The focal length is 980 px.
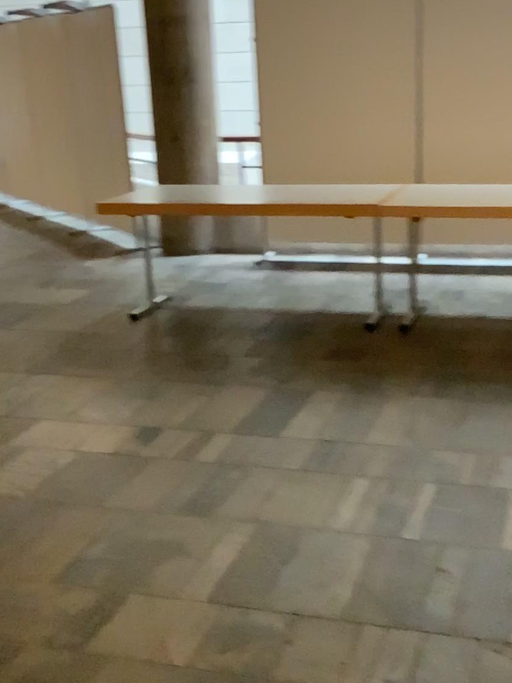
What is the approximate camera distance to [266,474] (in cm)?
373

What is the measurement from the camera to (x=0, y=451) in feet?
13.3

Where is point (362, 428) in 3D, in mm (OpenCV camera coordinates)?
(449, 369, 4122)

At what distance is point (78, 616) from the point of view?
9.20 ft

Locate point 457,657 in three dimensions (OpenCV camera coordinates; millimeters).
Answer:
(521, 815, 2507)

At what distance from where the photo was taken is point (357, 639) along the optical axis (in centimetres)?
261

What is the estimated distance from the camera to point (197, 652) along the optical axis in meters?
2.60

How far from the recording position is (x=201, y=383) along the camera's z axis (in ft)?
15.7

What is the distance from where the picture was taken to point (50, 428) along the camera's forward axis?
4272 mm

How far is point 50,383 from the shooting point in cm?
484

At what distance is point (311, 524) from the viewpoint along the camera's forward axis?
3300mm

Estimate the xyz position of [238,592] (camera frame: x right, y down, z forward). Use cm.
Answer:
(-5, 74, 289)
